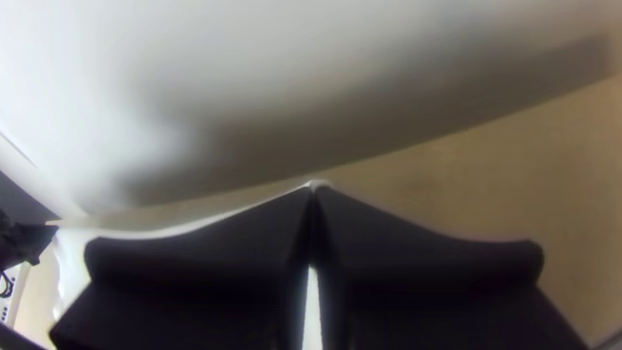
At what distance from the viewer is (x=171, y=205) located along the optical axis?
404 millimetres

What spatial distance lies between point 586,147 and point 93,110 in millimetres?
782

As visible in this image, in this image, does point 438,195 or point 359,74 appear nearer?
point 438,195

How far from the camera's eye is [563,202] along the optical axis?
0.581ft

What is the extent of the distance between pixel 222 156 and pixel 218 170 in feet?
0.20

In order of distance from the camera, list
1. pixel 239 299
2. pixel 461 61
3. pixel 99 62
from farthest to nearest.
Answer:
pixel 99 62 → pixel 461 61 → pixel 239 299

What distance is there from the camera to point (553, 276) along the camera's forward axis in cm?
15.9

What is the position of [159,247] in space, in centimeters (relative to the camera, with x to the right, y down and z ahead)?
(-2.3, 1.2, 4.6)

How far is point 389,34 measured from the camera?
1.258 feet

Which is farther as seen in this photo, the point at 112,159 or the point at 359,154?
the point at 112,159

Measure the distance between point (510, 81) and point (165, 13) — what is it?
519 mm

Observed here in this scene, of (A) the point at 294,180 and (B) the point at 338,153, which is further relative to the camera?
(B) the point at 338,153

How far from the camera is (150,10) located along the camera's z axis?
37.1cm

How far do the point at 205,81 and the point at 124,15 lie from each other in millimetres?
167

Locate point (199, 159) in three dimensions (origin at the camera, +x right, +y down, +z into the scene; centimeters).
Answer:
(-23.4, -2.7, 66.3)

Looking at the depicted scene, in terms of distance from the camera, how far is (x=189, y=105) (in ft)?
1.73

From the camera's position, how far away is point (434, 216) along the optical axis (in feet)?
0.75

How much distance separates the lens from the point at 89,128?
0.64m

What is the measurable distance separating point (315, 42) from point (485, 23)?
23.2 cm

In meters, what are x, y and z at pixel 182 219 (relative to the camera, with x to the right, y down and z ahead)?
(-0.154, 0.059, 0.375)

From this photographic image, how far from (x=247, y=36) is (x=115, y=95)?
0.32 meters

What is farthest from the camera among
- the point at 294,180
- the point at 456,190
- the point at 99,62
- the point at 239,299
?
the point at 99,62

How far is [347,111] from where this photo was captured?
1.653 ft
